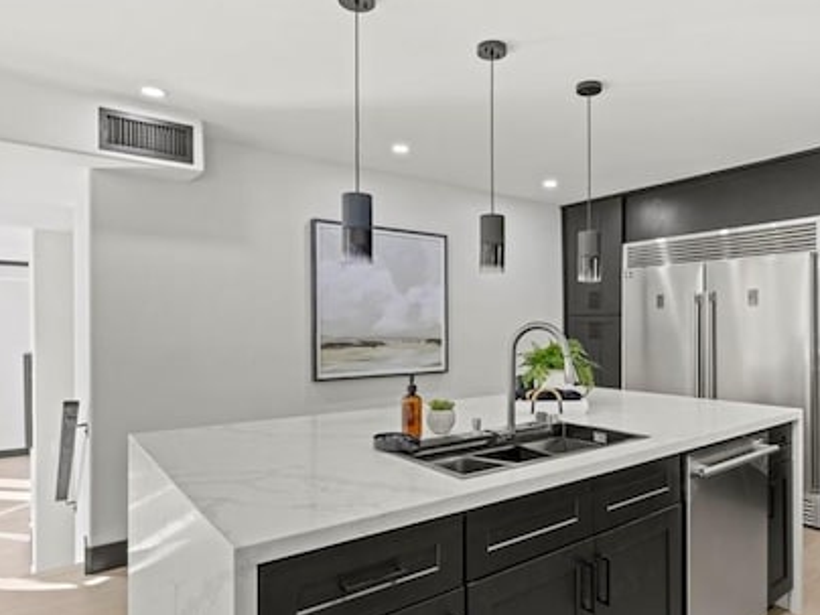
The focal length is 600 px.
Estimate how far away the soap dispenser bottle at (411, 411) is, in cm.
209.6
